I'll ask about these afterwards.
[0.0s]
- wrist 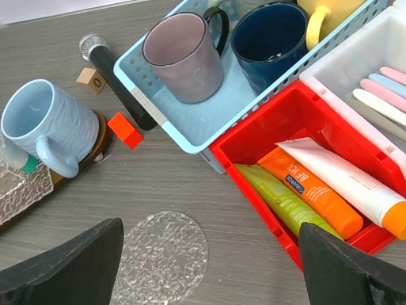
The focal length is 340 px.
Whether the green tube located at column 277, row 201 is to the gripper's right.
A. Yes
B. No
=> A
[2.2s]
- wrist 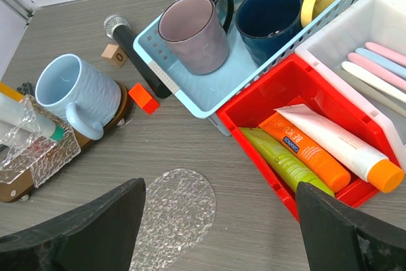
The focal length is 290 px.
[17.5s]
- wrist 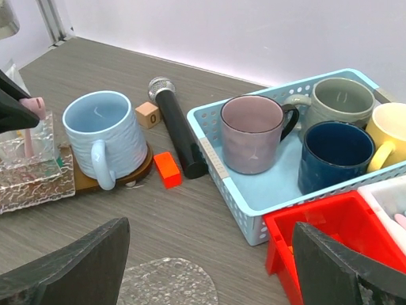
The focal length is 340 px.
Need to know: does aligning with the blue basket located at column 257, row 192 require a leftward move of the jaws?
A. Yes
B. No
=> B
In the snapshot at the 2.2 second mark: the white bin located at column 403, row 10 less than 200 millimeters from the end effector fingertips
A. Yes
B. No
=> B
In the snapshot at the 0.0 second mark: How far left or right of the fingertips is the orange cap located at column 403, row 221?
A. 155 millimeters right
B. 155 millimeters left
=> A
